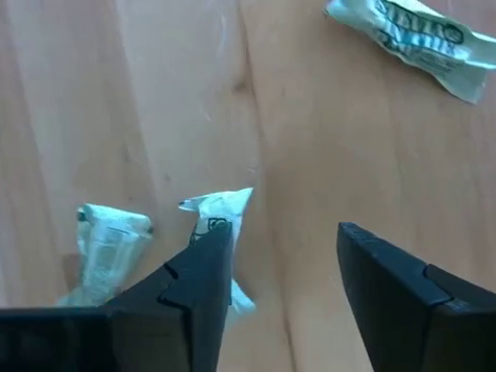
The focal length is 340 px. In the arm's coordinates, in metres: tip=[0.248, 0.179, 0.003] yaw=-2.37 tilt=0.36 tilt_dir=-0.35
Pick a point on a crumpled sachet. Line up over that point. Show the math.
Crumpled sachet: pixel (226, 200)
Spot straight below the gripper: (295, 233)
Error right in the picture ≈ -0.025 m
Error up in the picture ≈ 0.012 m
Picture right, in the arm's axes = (cos(yaw), sin(yaw)) = (cos(-2.37), sin(-2.37)) = (-0.717, -0.697)
Picture up, in the arm's axes = (-sin(yaw), cos(yaw)) = (0.697, -0.717)
Move = error right · picture right + error up · picture up = -0.025 · (-0.717, -0.697) + 0.012 · (0.697, -0.717) = (0.026, 0.009) m
New position = tip + move = (0.248, 0.179) + (0.026, 0.009) = (0.274, 0.188) m
Length of the move = √(0.026² + 0.009²) = 0.028 m
Lined up already (within 0.02 m)? 0.028 ≥ 0.02, so no
